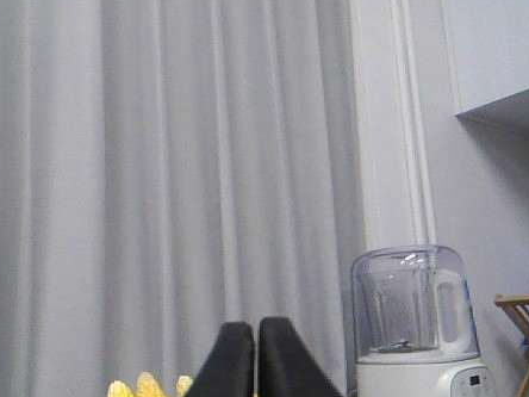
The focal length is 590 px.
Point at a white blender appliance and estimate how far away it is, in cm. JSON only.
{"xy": [427, 396], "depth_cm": 97.1}
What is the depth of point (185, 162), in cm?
99.8
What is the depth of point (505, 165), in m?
1.661
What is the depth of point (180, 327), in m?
0.926
